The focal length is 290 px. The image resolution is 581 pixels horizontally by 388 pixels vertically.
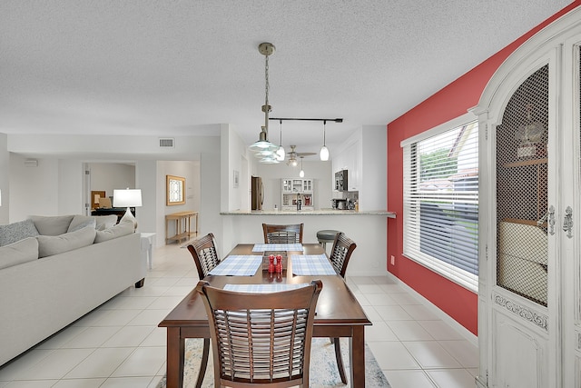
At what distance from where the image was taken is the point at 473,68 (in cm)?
250

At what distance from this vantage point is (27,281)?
2.19m

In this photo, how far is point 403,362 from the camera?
222 centimetres

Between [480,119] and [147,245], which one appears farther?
[147,245]

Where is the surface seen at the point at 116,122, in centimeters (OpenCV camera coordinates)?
(-268, -111, 441)

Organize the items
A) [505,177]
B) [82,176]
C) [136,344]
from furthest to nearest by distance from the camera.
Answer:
[82,176], [136,344], [505,177]

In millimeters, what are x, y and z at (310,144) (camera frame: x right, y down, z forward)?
(439, -1123, 6426)

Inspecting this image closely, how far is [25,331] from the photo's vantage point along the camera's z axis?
85.0 inches

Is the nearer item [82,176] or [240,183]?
[240,183]

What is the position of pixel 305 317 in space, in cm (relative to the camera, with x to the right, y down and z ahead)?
(6, 50, 115)

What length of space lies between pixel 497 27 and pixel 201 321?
250 centimetres

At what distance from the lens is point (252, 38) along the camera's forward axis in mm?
2039

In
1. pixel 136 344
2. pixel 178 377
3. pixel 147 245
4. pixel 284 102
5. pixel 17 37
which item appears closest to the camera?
pixel 178 377

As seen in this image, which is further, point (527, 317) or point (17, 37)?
point (17, 37)

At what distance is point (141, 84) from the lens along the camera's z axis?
293 centimetres

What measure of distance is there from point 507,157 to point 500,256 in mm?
581

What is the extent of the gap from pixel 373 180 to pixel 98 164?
8267 mm

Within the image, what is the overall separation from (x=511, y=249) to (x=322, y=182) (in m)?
7.60

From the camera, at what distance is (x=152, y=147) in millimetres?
5477

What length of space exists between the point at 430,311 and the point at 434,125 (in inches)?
81.1

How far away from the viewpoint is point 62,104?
11.7 ft

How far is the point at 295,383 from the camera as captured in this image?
120 cm

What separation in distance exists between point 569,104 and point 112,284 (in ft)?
13.5
